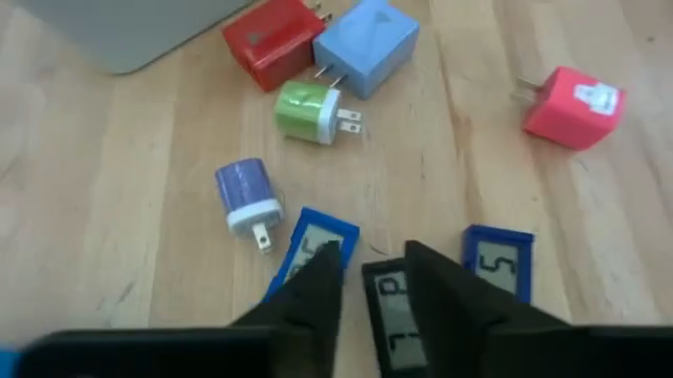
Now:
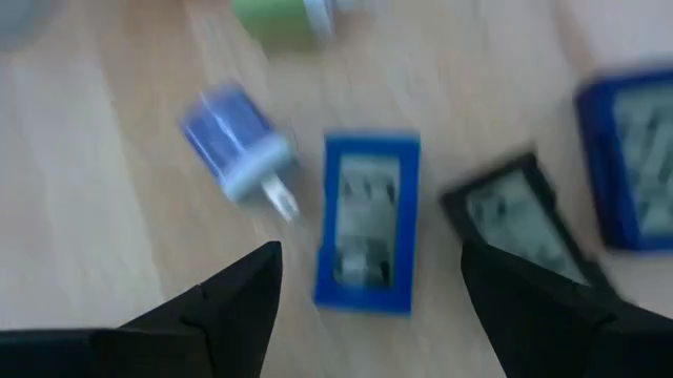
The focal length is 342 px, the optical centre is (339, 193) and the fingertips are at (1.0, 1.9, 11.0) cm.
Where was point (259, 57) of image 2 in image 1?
[279, 142]
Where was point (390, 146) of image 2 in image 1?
[341, 226]
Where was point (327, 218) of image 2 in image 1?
[286, 260]
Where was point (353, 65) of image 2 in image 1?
[337, 168]
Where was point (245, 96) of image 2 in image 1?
[261, 167]
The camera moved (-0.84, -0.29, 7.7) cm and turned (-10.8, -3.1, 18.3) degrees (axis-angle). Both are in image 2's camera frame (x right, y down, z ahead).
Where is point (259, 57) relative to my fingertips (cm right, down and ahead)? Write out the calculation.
Same point in image 1: (279, 142)
Lens distortion: small
Corrected for the turn = (279, 142) rotated by (10.8, 3.1, -18.3) degrees = (272, 95)
Disparity in y = 95 - 57 = 38 px
Pixels from centre = 95 - 193 = -98 px
Depth = (focal length * move down - pixels from centre * move ahead) / disparity = (342 * (-0.29) - (-98) * 7.7) / 38 = (-99.18 - (-754.6)) / 38 = 655.42 / 38 = 17.2 cm
Right of the camera = (x - centre x) * depth / focal length = (259 - 339) * 17.2 / 342 = -4.0 cm
Down from the camera = (y - centre y) * depth / focal length = (57 - 193) * 17.2 / 342 = -6.8 cm
From the fingertips = (right, down, depth) - fingertips = (-4.0, -6.8, 17.2) - (1.0, 1.9, 11.0) = (-5.0, -8.7, 6.2) cm
Between the fingers? no
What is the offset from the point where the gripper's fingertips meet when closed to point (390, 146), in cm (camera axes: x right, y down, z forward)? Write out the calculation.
Same point in image 1: (341, 226)
Lens distortion: small
Corrected for the turn = (341, 226) rotated by (10.8, 3.1, -18.3) degrees = (359, 157)
Disparity in x = 359 - 390 = -31 px
Pixels from centre = 359 - 339 = 20 px
Depth = (focal length * move right - pixels from centre * move ahead) / disparity = (342 * (-0.84) - 20 * 7.7) / (-31) = (-287.28 - 154) / (-31) = -441.28 / (-31) = 14.2 cm
Right of the camera = (x - centre x) * depth / focal length = (390 - 339) * 14.2 / 342 = 2.1 cm
Down from the camera = (y - centre y) * depth / focal length = (146 - 193) * 14.2 / 342 = -2.0 cm
From the fingertips = (right, down, depth) - fingertips = (2.1, -2.0, 14.2) - (1.0, 1.9, 11.0) = (1.1, -3.9, 3.2) cm
Between the fingers? no
